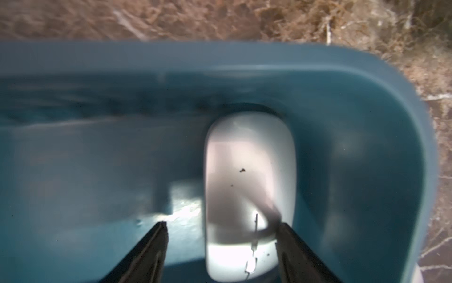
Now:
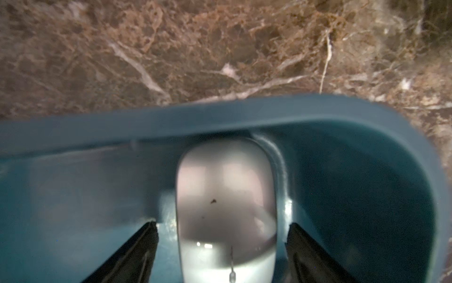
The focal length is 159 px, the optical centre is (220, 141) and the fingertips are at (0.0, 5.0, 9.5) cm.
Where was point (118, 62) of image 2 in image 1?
[122, 31]
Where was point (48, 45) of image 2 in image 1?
[47, 6]
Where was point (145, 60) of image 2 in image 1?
[150, 32]
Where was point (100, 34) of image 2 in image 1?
[104, 0]
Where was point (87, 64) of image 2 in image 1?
[89, 31]
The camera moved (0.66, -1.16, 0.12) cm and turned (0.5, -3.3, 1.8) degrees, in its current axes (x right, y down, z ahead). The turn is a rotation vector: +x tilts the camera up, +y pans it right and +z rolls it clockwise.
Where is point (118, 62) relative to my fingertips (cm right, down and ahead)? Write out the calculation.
Same point in image 1: (122, 31)
Lens distortion: small, but non-square pixels can throw off triangulation
Estimated depth ≈ 8.3 cm
Right of the camera ≈ -5.4 cm
Down from the camera ≈ -3.9 cm
Offset = (right, down, depth) - fingertips = (-5.4, -3.9, 8.3) - (0.0, 5.0, 9.5) = (-5.4, -8.9, -1.2) cm
Between the fingers? no
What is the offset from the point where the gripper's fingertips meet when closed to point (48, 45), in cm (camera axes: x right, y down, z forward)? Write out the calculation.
Same point in image 1: (47, 6)
Lens distortion: small, but non-square pixels can throw off triangulation
Estimated depth ≈ 7.8 cm
Right of the camera ≈ -8.5 cm
Down from the camera ≈ -4.4 cm
Offset = (right, down, depth) - fingertips = (-8.5, -4.4, 7.8) - (0.0, 5.0, 9.5) = (-8.5, -9.4, -1.7) cm
Between the fingers? no
